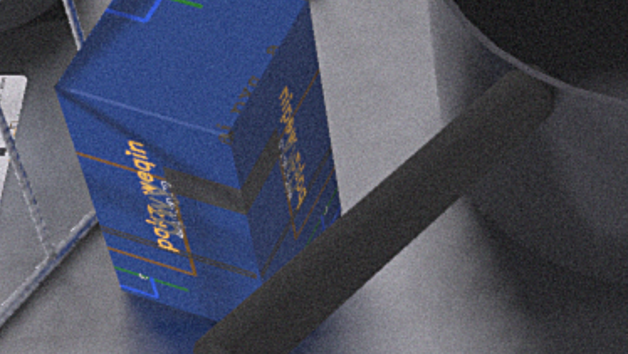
From the viewpoint of this photo, point 585,202 is 72.0 cm away.
Of point 549,252 and point 340,262, the one nearer the lens is point 340,262.
The distance from the camera to point 239,41 comes out to 68.2 cm.
Comparing how far point 298,212 and point 51,67 are from the camera, the nearer is point 298,212.
As the crow flies, the box at 202,135 to point 585,202 is 15.5 cm.
The box at 202,135 lies at roughly 66.2 cm from the camera.
